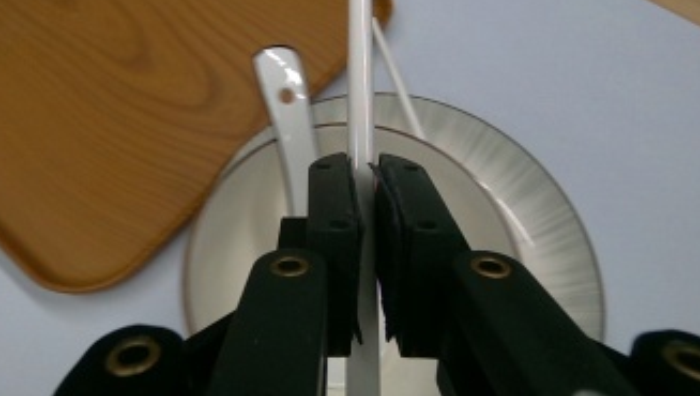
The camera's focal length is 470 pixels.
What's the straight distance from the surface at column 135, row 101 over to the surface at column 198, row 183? 65 millimeters
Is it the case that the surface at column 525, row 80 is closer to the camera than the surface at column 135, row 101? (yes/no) No
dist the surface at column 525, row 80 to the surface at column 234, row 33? 185 millimeters
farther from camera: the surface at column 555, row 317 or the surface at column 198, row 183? The surface at column 198, row 183
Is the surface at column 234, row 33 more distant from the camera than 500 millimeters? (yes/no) No
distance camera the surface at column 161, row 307 213 millimeters
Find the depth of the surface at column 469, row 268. 73 millimeters
